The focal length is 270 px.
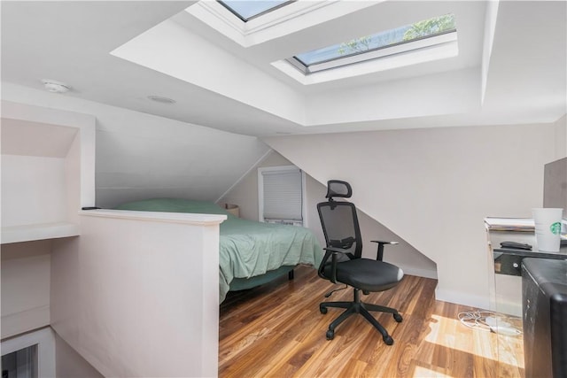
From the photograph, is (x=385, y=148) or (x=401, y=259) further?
(x=401, y=259)

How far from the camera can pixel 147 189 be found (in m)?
3.75

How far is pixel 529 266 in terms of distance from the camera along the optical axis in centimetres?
95

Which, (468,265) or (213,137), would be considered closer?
(468,265)

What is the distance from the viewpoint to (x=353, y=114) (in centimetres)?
260

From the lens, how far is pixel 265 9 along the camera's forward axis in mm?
1613

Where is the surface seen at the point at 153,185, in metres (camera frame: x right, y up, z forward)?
(-1.76, 0.05, 3.71)

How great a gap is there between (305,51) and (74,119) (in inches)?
75.8

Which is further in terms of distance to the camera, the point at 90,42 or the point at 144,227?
the point at 144,227

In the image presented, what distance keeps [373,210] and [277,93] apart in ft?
5.78

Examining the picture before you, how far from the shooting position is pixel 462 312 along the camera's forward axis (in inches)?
104

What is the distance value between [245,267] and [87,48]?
2026 millimetres

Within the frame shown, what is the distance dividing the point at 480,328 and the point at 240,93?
2773 millimetres

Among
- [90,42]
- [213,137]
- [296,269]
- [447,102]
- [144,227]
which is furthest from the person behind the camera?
[296,269]

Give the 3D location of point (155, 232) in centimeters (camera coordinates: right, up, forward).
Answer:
(-76, -26, 162)

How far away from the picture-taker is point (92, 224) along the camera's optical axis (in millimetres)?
2102

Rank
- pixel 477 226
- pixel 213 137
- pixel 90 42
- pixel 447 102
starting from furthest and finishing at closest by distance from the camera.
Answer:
1. pixel 213 137
2. pixel 477 226
3. pixel 447 102
4. pixel 90 42

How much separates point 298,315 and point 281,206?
212 cm

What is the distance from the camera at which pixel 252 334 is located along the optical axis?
2305mm

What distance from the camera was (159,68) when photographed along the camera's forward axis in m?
1.55

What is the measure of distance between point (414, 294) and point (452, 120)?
6.21 ft

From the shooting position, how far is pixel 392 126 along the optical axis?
2746 millimetres

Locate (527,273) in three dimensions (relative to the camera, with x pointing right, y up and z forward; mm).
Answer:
(854, -297, 957)
